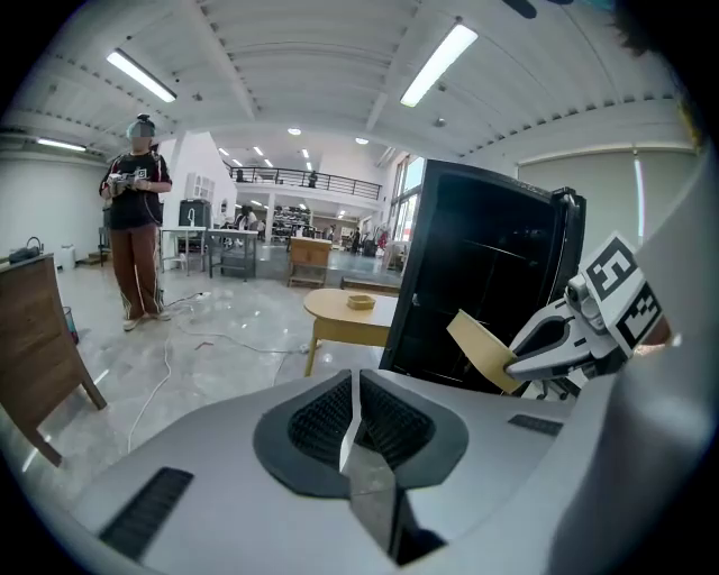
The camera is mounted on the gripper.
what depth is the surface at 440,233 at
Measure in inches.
16.1

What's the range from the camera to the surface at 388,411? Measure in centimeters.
7.7

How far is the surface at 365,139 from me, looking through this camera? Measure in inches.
90.2

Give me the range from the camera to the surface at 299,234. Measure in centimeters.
249.7

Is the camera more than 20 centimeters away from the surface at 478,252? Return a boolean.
true

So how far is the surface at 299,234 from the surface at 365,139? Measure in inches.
76.3

